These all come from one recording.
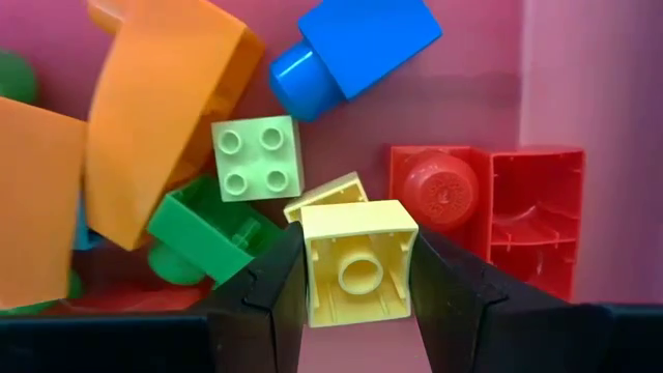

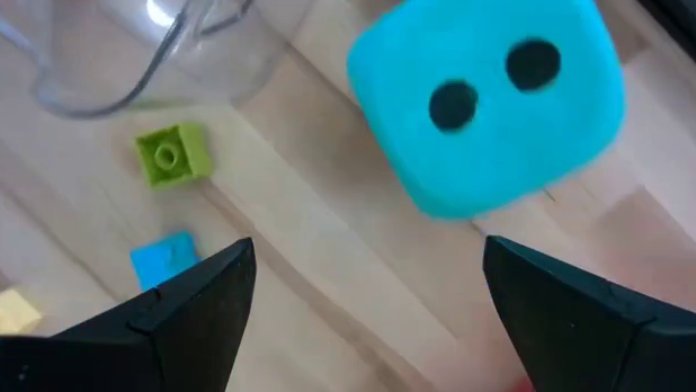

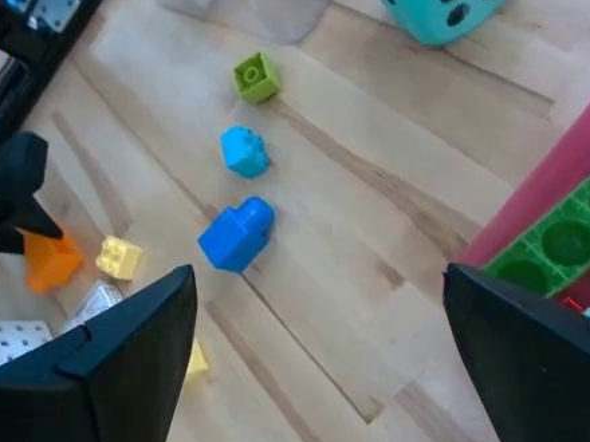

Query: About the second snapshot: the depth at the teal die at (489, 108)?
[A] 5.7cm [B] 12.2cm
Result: [B] 12.2cm
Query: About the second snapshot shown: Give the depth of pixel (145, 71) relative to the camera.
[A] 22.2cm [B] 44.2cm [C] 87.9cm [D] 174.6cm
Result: [A] 22.2cm
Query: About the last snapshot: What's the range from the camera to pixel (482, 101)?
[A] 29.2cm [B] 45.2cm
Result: [A] 29.2cm
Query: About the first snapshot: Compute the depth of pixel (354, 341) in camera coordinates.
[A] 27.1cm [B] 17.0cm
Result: [B] 17.0cm
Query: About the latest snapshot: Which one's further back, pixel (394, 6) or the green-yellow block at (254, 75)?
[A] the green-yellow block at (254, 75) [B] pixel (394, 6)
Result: [A] the green-yellow block at (254, 75)
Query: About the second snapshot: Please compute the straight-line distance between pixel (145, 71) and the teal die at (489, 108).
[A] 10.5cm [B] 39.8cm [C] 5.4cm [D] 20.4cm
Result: [D] 20.4cm
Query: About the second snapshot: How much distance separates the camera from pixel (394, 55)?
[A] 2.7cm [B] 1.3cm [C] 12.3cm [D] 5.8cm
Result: [C] 12.3cm
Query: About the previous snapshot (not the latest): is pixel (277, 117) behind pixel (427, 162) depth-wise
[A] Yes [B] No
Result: [A] Yes
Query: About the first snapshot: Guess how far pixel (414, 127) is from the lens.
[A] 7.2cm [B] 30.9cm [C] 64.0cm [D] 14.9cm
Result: [D] 14.9cm
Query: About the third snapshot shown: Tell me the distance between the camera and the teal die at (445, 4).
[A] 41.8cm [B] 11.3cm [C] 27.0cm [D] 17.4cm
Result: [C] 27.0cm
